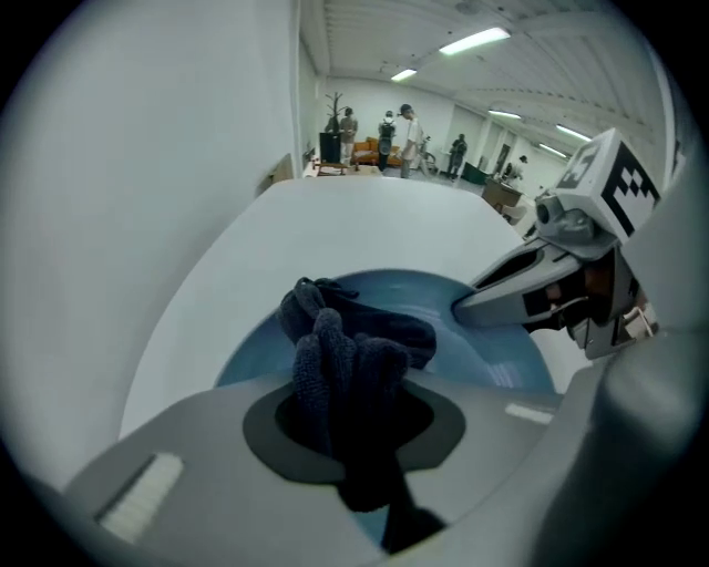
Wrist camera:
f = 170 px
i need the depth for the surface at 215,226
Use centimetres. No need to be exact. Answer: 38 centimetres
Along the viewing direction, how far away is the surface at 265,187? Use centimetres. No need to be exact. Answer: 68 centimetres
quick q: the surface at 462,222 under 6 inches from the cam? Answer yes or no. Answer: no
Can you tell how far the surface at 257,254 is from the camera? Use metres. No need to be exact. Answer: 0.23 metres
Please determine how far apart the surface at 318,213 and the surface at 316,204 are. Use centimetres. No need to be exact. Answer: 4 centimetres
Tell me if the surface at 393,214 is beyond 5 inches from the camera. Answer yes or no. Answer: yes
